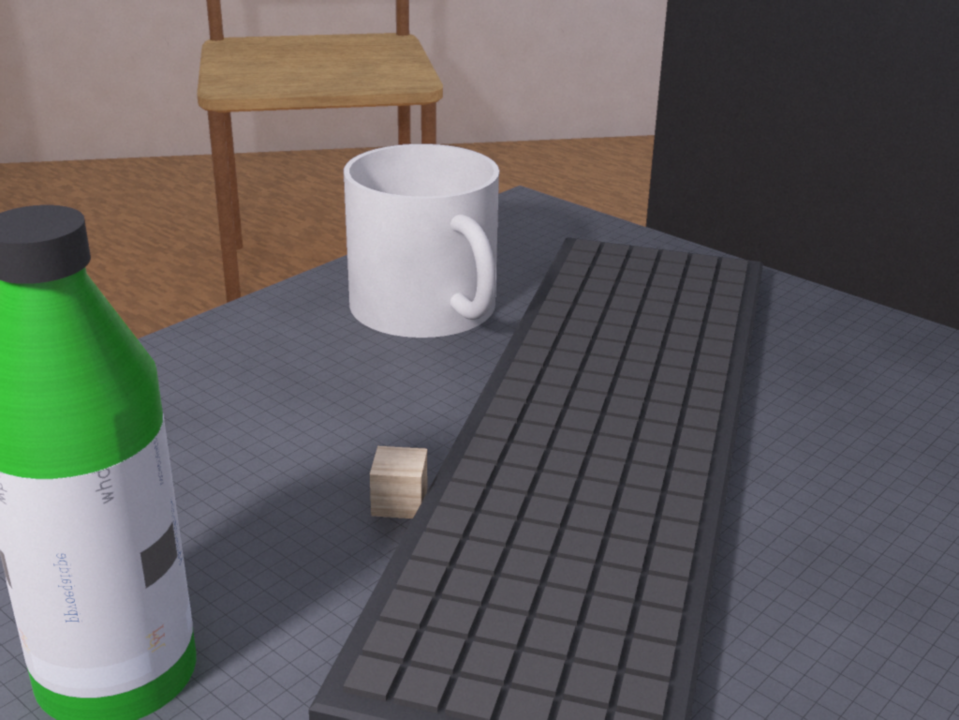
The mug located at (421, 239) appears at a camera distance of 0.641 m.
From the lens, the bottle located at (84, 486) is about 0.363 m away.
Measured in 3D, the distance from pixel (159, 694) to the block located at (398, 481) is 0.141 m.
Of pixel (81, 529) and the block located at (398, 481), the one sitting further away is the block located at (398, 481).
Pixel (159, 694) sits 0.418 m from the camera.
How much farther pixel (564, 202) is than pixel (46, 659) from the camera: 0.458 m.
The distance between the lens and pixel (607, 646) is 0.428 m.
